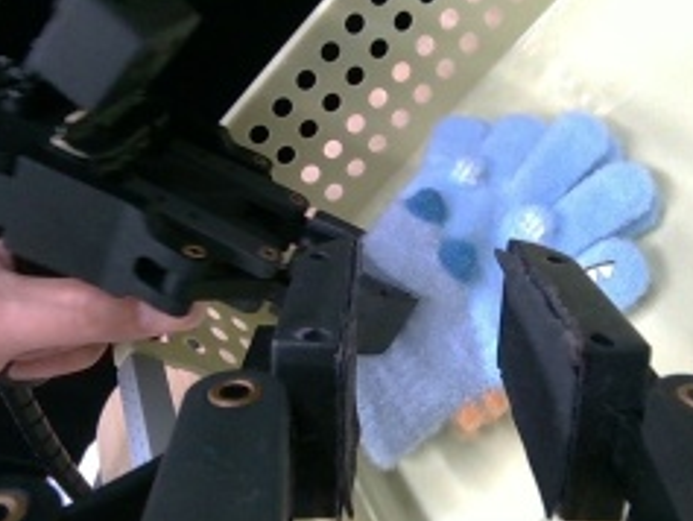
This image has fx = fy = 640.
Depth reading at the spot at pixel (x=486, y=215) (millimetres)? Format: JSON
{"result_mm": 218}
From the camera's point of view, how much farther is the spot at pixel (x=390, y=475) than the spot at pixel (x=153, y=291) (millimetres)? Format: JSON
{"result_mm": 64}
Say the depth of the glove at (x=524, y=206). Give it in millimetres. Format: JSON
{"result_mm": 214}
